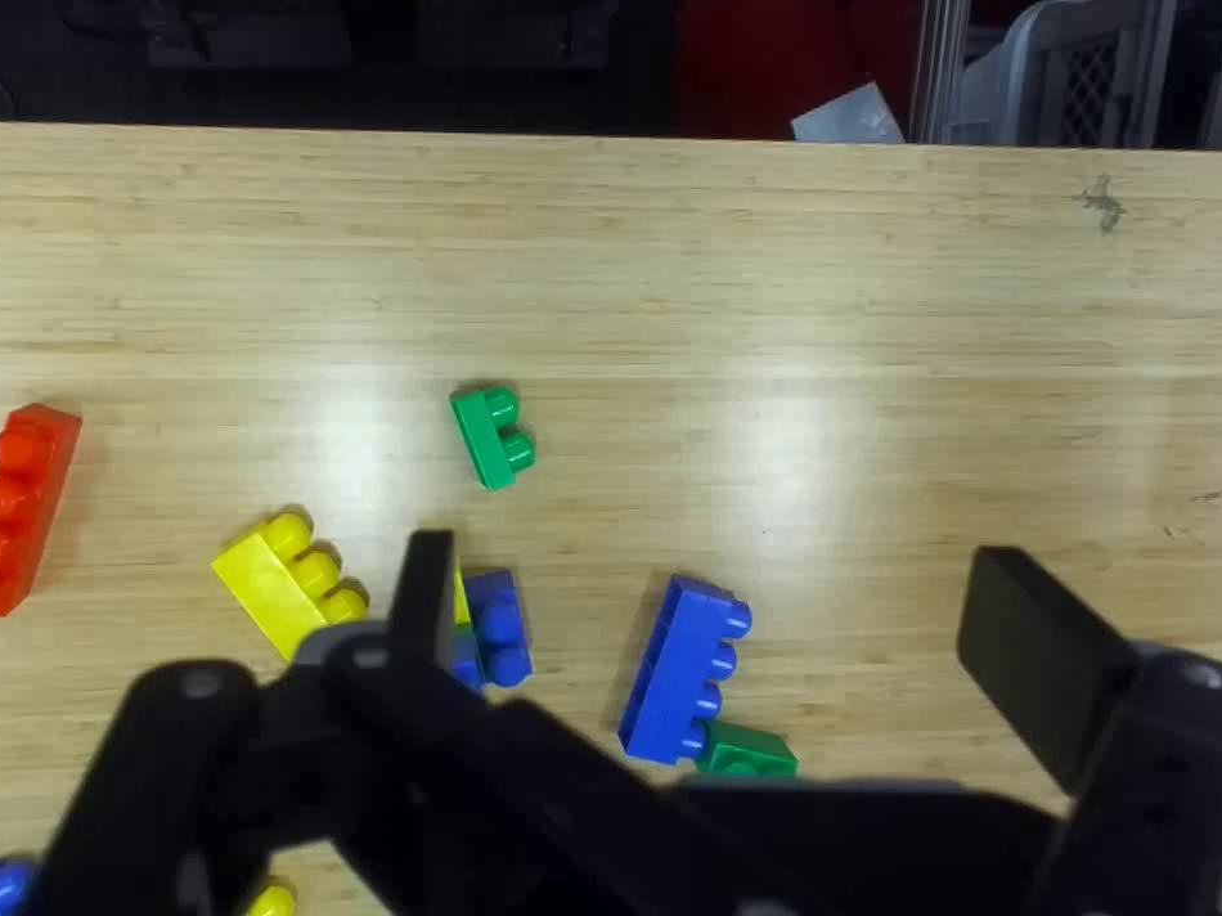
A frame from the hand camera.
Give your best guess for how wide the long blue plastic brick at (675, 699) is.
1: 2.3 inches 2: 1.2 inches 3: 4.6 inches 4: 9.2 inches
1
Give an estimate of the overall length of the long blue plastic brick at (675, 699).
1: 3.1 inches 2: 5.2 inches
2
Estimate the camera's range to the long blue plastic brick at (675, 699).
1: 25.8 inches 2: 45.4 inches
1
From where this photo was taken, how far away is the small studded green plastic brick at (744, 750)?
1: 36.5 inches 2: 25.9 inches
2
